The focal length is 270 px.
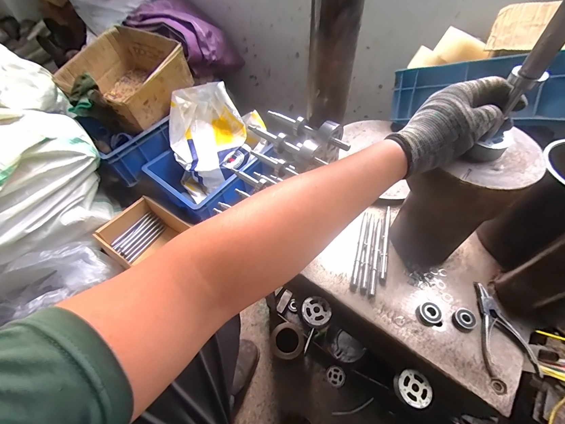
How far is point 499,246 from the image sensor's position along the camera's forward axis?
48.1cm

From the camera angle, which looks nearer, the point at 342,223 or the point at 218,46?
the point at 342,223

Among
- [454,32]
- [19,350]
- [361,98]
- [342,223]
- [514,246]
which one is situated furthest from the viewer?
[361,98]

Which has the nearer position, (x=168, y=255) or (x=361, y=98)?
(x=168, y=255)

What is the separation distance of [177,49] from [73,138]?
1.348 feet

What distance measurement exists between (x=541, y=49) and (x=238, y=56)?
1.24m

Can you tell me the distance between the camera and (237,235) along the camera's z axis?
0.22m

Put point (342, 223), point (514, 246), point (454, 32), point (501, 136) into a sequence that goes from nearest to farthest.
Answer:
point (342, 223) → point (501, 136) → point (514, 246) → point (454, 32)

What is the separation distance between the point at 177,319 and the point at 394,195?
0.50 m

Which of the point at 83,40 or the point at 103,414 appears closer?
the point at 103,414

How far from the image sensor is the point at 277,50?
1.16 metres

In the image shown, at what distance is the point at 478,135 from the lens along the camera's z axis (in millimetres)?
290

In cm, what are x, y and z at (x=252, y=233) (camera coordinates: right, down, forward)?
(-2.5, 1.8, 22.7)

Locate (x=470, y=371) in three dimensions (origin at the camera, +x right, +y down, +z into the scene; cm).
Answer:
(27.6, 23.3, 39.7)

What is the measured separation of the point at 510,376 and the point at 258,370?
0.61 meters

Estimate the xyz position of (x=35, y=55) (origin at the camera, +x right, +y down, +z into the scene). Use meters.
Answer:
(-1.016, -0.643, 1.112)

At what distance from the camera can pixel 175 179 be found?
1.01 metres

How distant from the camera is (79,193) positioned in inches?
30.69

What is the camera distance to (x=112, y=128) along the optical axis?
87.3cm

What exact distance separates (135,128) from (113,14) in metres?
0.59

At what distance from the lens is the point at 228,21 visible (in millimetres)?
1168

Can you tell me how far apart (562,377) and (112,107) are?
1.16 meters

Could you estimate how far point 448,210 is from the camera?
37.6cm
